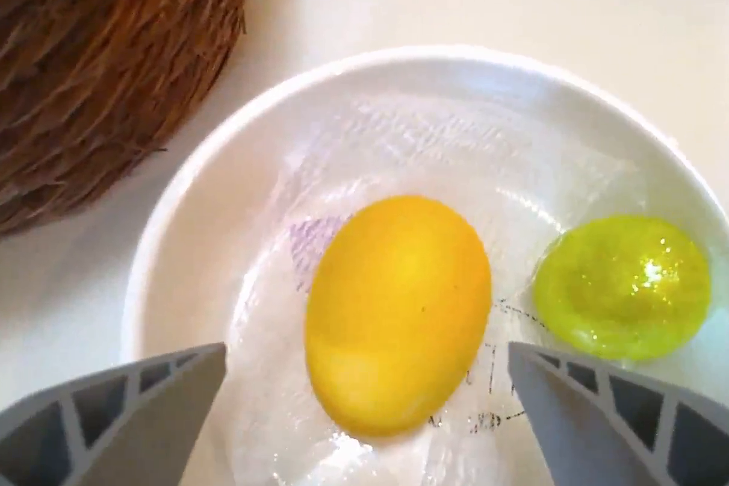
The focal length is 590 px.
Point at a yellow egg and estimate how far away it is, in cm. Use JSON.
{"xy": [402, 279], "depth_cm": 12.4}
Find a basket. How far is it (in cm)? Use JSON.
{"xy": [0, 14], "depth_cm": 10.5}
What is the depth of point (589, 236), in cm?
13.5
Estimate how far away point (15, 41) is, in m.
0.11
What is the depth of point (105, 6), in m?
0.13
